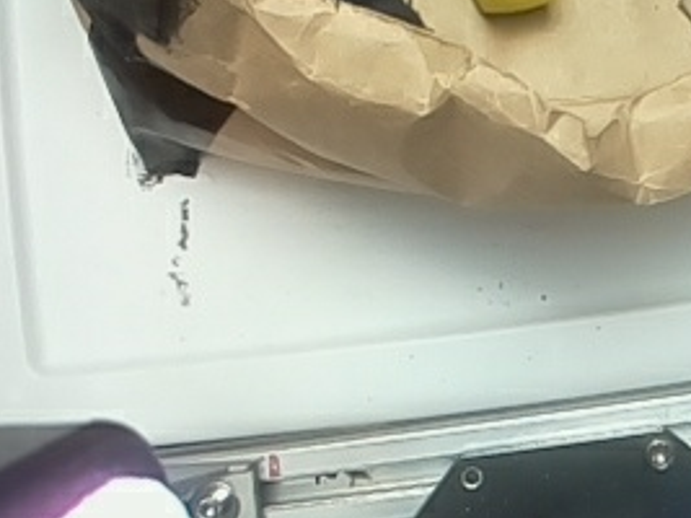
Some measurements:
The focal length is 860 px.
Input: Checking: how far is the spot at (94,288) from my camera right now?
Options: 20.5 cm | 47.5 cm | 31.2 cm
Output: 31.2 cm
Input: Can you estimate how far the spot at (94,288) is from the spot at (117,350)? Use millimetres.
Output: 23 mm
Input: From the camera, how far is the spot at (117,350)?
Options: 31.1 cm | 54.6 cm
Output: 31.1 cm
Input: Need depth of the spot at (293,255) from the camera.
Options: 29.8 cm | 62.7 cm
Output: 29.8 cm
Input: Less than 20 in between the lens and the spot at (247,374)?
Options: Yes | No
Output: Yes
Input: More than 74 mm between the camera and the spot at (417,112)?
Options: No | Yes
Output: Yes
